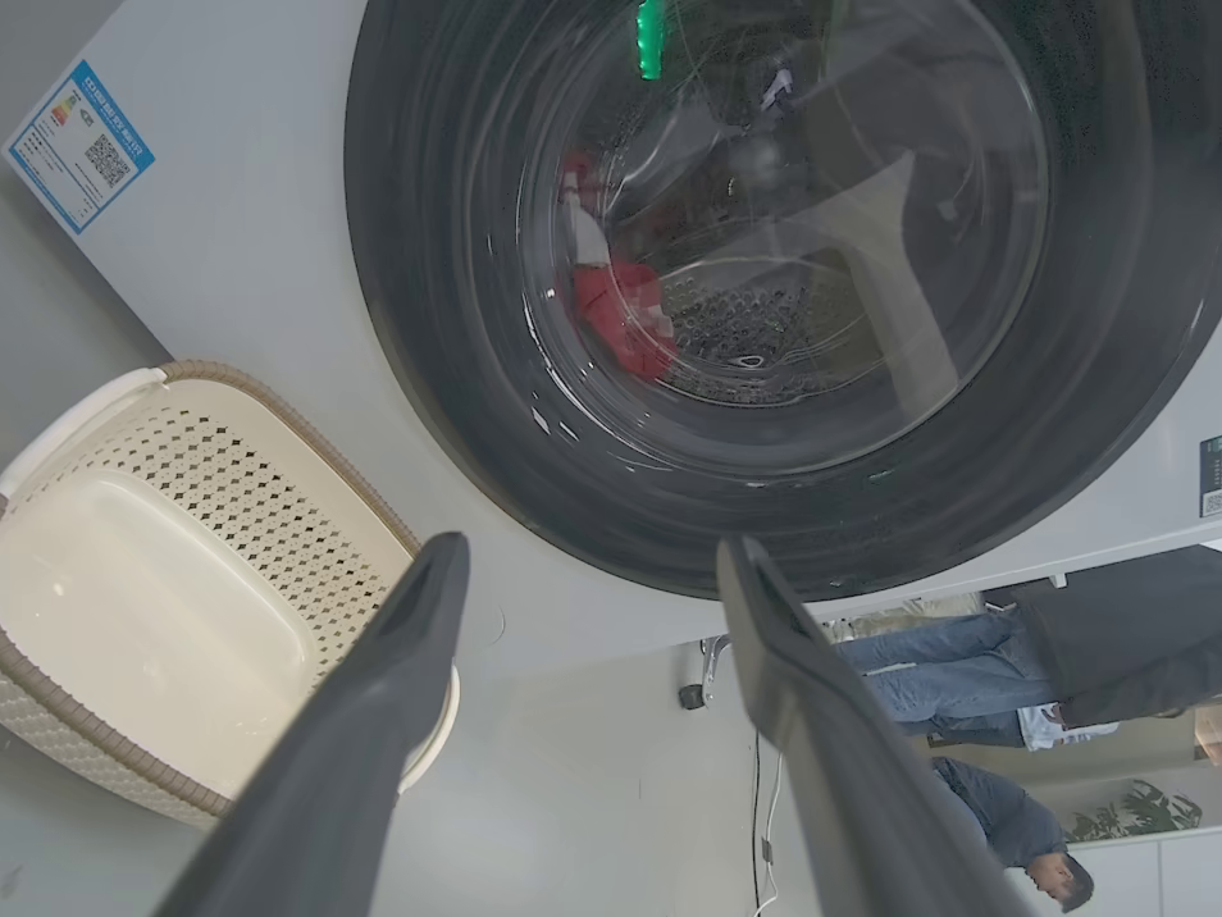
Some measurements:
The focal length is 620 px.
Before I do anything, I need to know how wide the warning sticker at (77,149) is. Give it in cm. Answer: 6.7 cm.
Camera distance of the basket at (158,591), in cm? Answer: 42.6 cm.
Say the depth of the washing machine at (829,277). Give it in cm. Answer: 40.4 cm.
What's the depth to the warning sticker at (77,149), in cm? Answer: 38.1 cm.
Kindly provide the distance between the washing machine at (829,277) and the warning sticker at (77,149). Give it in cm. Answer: 49.2 cm.
